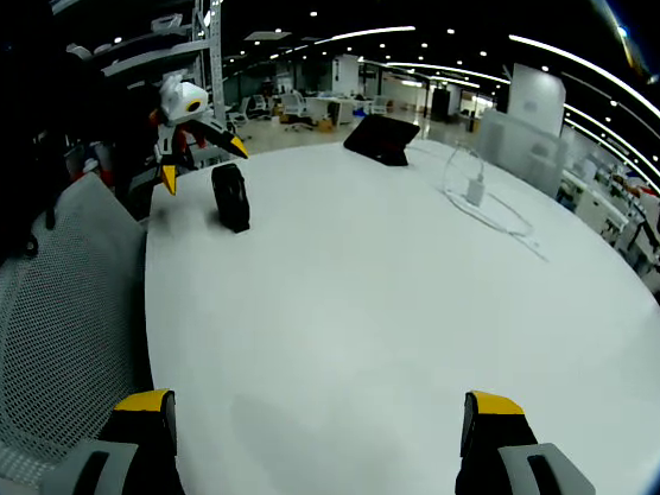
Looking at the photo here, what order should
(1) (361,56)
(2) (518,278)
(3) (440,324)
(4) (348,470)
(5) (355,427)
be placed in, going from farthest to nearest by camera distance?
(1) (361,56), (2) (518,278), (3) (440,324), (5) (355,427), (4) (348,470)

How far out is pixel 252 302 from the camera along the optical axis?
0.249 m

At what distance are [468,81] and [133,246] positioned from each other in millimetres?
6698

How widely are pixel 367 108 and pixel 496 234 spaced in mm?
4601

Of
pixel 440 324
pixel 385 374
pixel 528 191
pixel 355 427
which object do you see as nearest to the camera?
pixel 355 427

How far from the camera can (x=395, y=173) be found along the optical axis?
567 millimetres

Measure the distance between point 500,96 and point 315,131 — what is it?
4.106 meters

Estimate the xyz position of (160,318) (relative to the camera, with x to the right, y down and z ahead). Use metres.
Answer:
(-0.184, 0.074, 0.221)

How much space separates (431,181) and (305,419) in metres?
0.557

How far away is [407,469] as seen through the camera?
0.123 m

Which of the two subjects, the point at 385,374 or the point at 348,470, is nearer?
the point at 348,470

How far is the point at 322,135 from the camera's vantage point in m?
3.612

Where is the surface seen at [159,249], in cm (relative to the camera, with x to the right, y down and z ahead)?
(-25.7, -0.2, 31.9)

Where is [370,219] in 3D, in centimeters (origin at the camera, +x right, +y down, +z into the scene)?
(6.4, -4.5, 39.0)

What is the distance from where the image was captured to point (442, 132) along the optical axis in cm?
406.8

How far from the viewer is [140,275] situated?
0.978 feet

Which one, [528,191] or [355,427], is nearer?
[355,427]

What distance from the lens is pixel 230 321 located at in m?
0.228

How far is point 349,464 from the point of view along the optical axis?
0.422 ft

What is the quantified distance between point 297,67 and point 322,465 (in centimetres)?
650.2

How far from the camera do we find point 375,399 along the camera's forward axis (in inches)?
6.80

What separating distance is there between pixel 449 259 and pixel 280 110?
4.858 meters

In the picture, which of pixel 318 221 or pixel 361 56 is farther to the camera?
pixel 361 56
